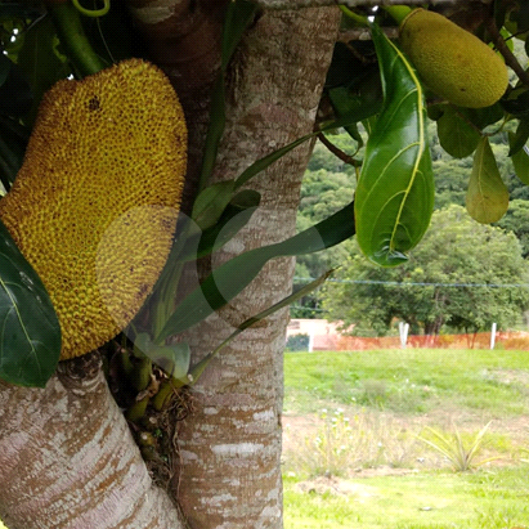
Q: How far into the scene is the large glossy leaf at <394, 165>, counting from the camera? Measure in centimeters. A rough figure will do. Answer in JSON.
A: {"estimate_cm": 101}
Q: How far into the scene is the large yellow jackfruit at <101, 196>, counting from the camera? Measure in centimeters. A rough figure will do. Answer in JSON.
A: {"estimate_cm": 117}
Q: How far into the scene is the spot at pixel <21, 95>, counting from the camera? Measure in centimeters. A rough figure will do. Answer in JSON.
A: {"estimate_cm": 125}
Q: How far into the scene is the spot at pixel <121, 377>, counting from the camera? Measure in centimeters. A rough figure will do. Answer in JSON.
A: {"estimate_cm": 135}
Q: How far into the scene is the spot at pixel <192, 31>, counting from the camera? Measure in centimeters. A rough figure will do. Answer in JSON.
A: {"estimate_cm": 127}
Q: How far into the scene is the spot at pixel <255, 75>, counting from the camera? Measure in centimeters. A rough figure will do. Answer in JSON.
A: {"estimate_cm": 130}
